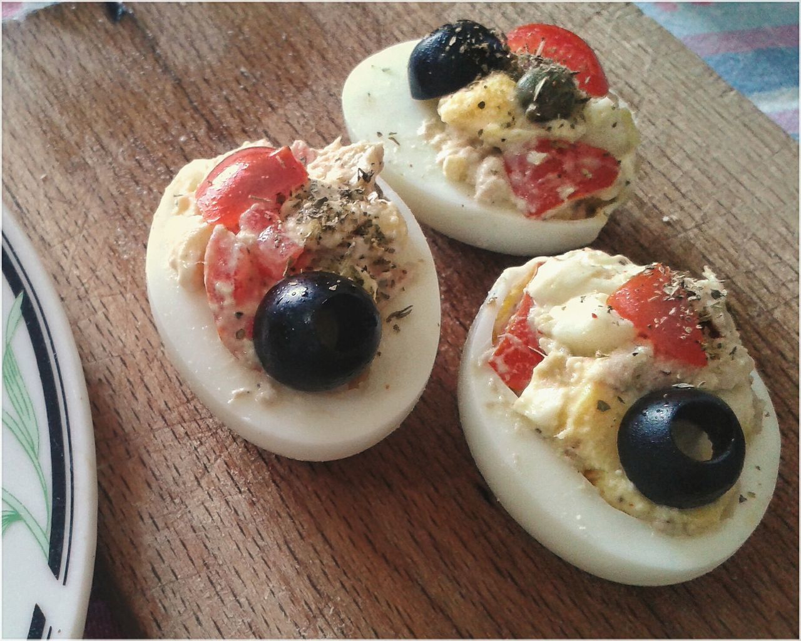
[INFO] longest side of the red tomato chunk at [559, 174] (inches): 0.8
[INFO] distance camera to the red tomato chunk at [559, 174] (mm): 209
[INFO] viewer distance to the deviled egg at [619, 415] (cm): 17.6
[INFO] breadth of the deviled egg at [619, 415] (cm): 4.6
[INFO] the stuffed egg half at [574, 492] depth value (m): 0.177
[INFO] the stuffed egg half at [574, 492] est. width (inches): 1.9
